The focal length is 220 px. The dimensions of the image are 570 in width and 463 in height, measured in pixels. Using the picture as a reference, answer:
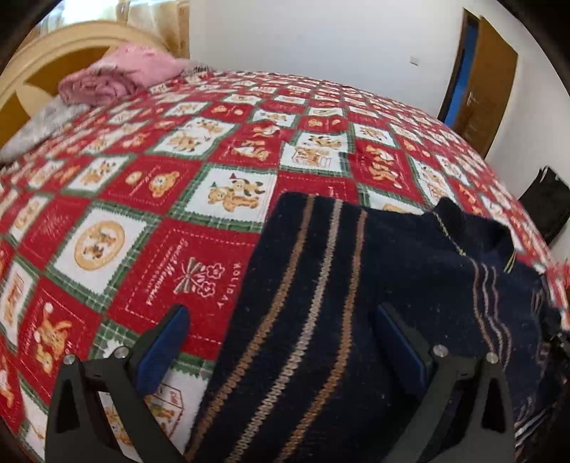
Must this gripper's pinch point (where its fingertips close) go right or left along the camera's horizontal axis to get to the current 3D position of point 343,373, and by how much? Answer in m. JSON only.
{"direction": "right", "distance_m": 0.028}

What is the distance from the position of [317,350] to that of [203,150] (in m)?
0.260

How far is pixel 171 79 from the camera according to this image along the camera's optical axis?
2.407 feet

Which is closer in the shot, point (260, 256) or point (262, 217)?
point (260, 256)

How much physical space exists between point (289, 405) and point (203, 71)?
5.064 ft

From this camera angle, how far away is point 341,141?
30.4cm

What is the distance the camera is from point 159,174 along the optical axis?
0.673 feet

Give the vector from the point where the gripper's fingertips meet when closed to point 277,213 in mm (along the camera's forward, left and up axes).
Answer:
(17, 1, 55)

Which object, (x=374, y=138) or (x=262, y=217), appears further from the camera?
(x=374, y=138)

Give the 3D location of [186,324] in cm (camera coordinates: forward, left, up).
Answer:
(10.4, 4.9, -4.3)

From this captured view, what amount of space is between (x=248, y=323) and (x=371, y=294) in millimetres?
69

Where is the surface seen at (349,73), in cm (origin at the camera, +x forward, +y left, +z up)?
(145.3, -63.7, 153.4)

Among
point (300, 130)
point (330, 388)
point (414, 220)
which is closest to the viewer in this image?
point (330, 388)

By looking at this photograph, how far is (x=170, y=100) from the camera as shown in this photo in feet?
1.389

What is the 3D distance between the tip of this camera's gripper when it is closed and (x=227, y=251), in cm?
5.2

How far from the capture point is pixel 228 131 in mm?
299

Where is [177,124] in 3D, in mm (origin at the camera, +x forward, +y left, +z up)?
(306, 173, 204)

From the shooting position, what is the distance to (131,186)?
7.32 inches

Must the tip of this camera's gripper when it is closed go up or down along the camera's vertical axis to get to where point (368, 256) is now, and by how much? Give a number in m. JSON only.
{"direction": "up", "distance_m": 0.027}

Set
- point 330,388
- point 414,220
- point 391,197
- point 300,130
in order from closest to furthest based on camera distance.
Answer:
1. point 330,388
2. point 414,220
3. point 391,197
4. point 300,130

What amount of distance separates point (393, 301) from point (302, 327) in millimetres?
58

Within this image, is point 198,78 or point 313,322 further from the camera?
point 198,78

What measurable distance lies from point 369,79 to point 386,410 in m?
2.260

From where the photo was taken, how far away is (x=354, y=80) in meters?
1.492

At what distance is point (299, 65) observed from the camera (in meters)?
1.435

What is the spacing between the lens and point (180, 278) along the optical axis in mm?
134

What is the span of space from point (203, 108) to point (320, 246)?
417 millimetres
